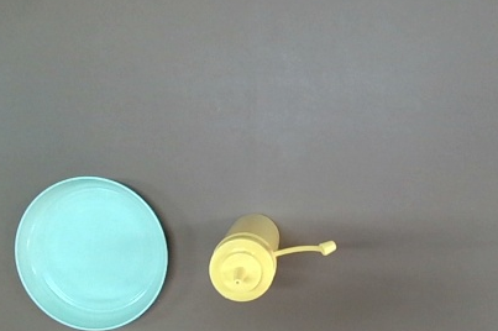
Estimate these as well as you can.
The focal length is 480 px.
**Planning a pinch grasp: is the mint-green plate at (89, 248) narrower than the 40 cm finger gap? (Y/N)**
Y.

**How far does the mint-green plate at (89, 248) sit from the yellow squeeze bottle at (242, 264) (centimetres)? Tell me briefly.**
About 28.2 cm, straight-line.

